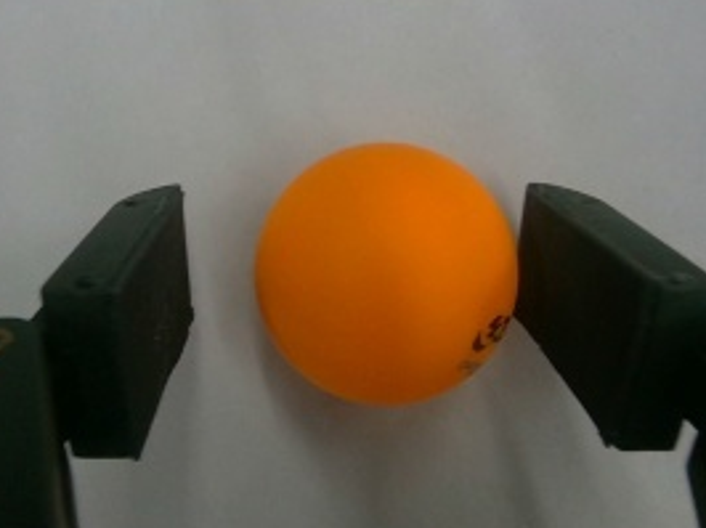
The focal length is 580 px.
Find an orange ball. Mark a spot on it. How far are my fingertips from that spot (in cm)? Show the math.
Where the fingertips would meet: at (357, 272), depth ≈ 11.2 cm
Orange ball: at (383, 274), depth ≈ 7.5 cm
Ahead = object depth - fingertip depth = 7.5 - 11.2 = -3.7 cm
Right of the fingertips ≈ 0.0 cm
Down from the fingertips ≈ -0.2 cm
Total distance = √(ahead² + right² + down²) = √((-3.7)² + 0.0² + (-0.2)²) = 3.7 cm
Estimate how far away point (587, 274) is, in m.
0.076
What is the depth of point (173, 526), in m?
0.106
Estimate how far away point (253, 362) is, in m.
0.110
